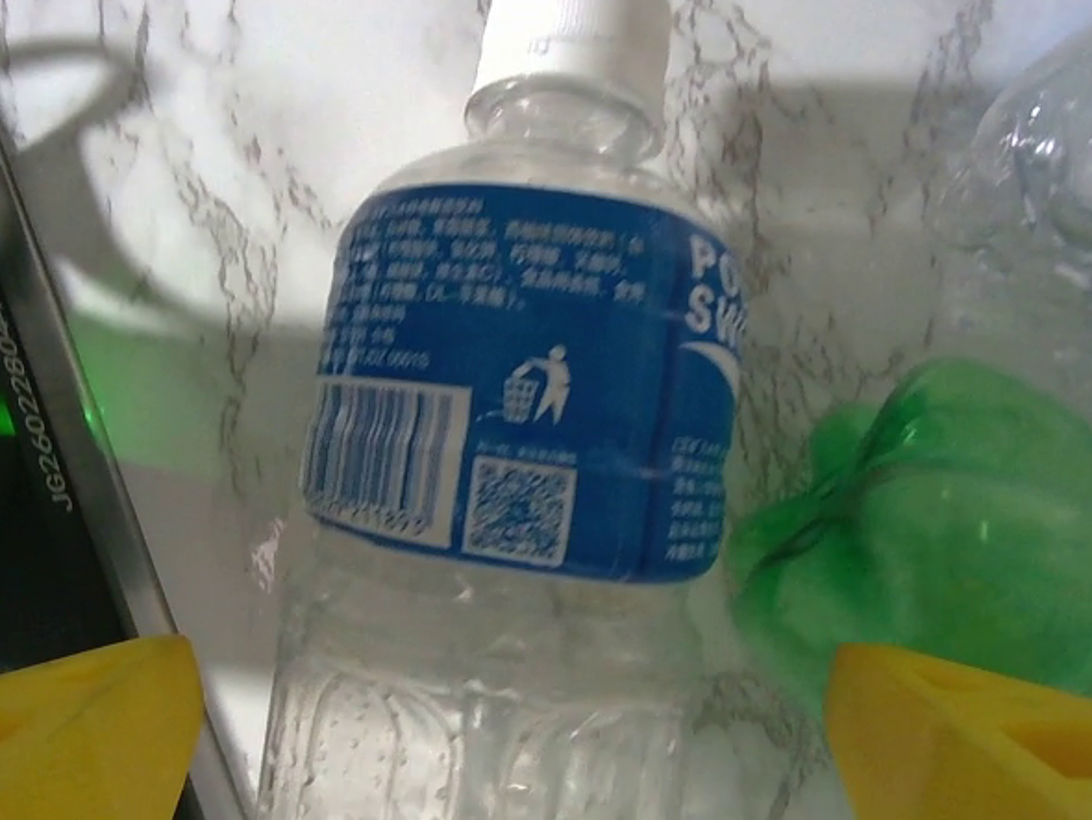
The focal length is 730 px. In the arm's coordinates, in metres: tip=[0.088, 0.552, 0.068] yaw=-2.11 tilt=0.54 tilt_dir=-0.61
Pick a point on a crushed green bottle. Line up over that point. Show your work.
Crushed green bottle: pixel (955, 521)
Spot straight below the gripper: (515, 677)
Error right in the image ≈ 0.060 m
Error up in the image ≈ 0.020 m
Image right, in the arm's axes = (cos(yaw), sin(yaw)) = (cos(-2.11), sin(-2.11)) = (-0.513, -0.858)
Image up, in the arm's axes = (-sin(yaw), cos(yaw)) = (0.858, -0.513)
Move = error right · image right + error up · image up = 0.060 · (-0.513, -0.858) + 0.020 · (0.858, -0.513) = (-0.014, -0.062) m
New position = tip + move = (0.088, 0.552) + (-0.014, -0.062) = (0.074, 0.490) m
Distance to move = √((-0.014)² + (-0.062)²) = 0.064 m
Lined up already (within 0.02 m)? 0.064 ≥ 0.02, so no
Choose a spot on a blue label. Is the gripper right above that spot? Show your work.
Blue label: pixel (511, 410)
Spot straight below the gripper: (515, 677)
Error right in the image ≈ -0.001 m
Error up in the image ≈ 0.033 m
Image right, in the arm's axes = (cos(yaw), sin(yaw)) = (cos(-2.11), sin(-2.11)) = (-0.513, -0.858)
Image up, in the arm's axes = (-sin(yaw), cos(yaw)) = (0.858, -0.513)
Move = error right · image right + error up · image up = -0.001 · (-0.513, -0.858) + 0.033 · (0.858, -0.513) = (0.029, -0.016) m
New position = tip + move = (0.088, 0.552) + (0.029, -0.016) = (0.117, 0.536) m
Distance to move = √(0.029² + (-0.016)²) = 0.033 m
Lined up (within 0.02 m)? 0.033 ≥ 0.02, so no
